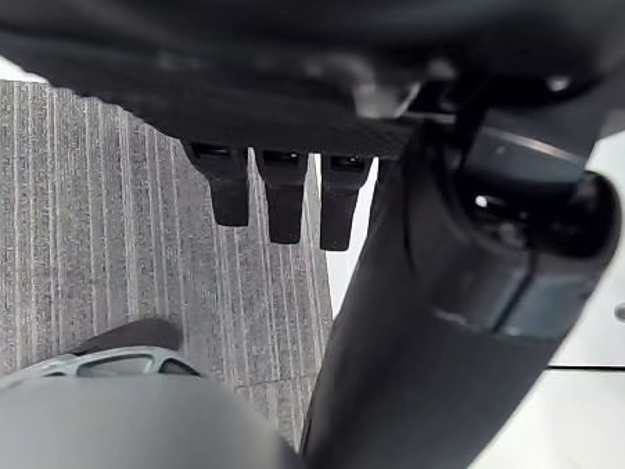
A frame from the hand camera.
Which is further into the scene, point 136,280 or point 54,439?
Point 136,280.
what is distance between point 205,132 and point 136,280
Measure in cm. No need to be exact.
58 centimeters.
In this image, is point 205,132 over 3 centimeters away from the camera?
Yep.
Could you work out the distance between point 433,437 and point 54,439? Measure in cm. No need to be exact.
6 centimeters.
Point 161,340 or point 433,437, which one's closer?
Point 433,437.
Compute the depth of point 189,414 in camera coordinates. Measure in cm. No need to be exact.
12 centimeters.
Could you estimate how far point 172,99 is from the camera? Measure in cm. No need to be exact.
6 centimeters.
